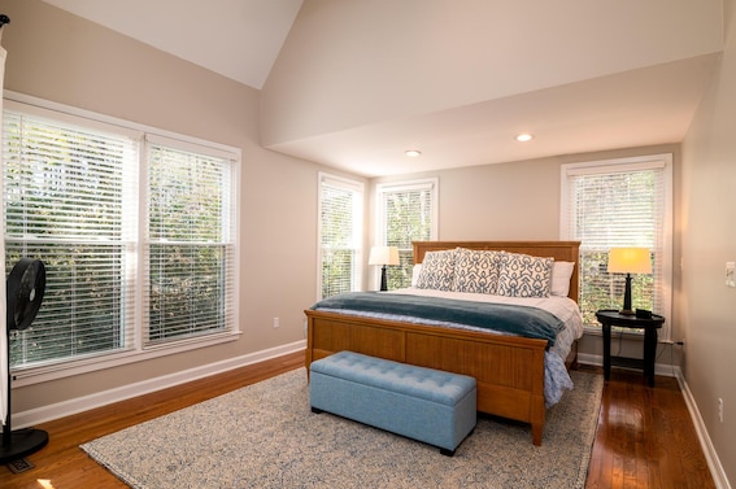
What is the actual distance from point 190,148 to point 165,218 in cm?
67

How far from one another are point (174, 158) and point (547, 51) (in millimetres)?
3027

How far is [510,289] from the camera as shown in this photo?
3833 mm

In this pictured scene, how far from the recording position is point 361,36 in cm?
342

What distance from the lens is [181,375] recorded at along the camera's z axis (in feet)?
11.5

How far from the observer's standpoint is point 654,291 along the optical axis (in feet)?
12.7

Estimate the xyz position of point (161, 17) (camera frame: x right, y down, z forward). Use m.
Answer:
(-1.62, -1.79, 3.18)

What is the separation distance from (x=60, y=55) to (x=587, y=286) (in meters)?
4.99

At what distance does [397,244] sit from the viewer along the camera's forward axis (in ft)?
18.1

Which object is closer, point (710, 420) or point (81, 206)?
point (710, 420)

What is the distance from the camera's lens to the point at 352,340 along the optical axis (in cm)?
317

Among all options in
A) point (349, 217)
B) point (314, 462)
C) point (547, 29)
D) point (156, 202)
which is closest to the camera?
point (314, 462)

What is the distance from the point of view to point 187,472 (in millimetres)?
2083

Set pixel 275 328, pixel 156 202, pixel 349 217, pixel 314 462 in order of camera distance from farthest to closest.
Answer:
pixel 349 217 > pixel 275 328 > pixel 156 202 > pixel 314 462

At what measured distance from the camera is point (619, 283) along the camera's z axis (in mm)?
4040

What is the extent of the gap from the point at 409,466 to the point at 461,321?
0.96 meters

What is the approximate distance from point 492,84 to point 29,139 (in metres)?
3.14

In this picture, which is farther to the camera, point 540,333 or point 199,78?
point 199,78

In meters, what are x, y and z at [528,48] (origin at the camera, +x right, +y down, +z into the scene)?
(1.07, -1.30, 2.65)

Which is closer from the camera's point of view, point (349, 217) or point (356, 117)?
point (356, 117)

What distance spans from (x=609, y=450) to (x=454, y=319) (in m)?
1.18

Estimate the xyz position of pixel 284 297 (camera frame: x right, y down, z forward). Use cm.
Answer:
(-94, 61, 453)

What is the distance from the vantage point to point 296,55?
390 cm
